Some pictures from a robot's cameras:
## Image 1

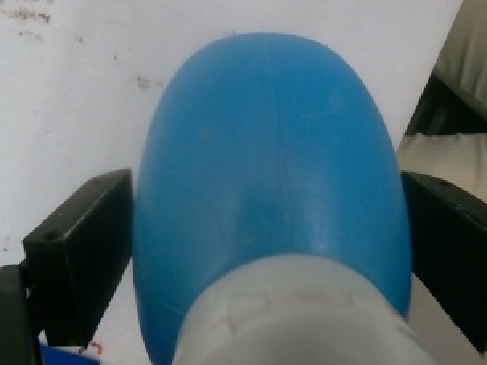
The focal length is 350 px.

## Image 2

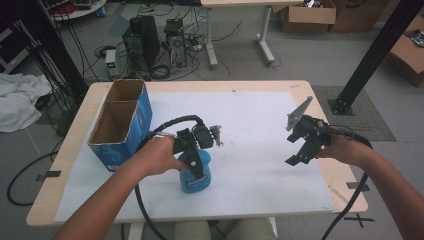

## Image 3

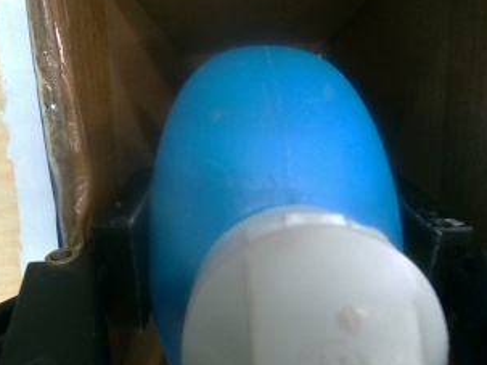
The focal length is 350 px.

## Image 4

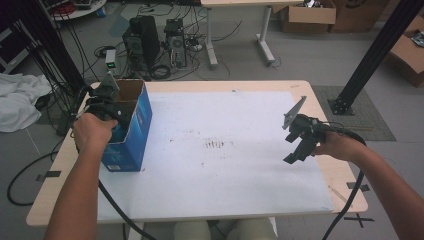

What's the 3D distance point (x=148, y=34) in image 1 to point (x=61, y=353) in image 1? It comes to 22.3 cm.
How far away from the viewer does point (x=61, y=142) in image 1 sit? I'd estimate 21.0 cm.
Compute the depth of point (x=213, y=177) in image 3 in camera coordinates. Roughly 7.5 cm from the viewpoint.
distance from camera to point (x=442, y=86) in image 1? 44.6 cm, roughly.
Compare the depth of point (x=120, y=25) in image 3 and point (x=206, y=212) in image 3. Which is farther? That's point (x=120, y=25) in image 3.
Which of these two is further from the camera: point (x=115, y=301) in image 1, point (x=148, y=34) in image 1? I think point (x=115, y=301) in image 1.
